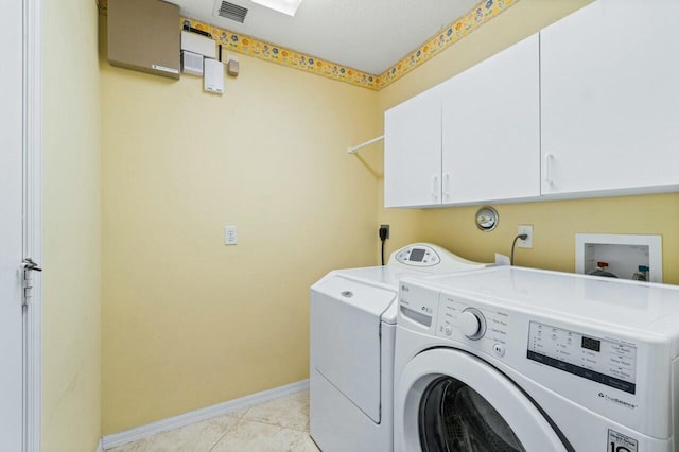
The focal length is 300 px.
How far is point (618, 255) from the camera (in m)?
1.217
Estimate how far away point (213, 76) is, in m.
1.892
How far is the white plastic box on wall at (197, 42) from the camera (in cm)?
184.2
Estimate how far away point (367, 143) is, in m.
2.429
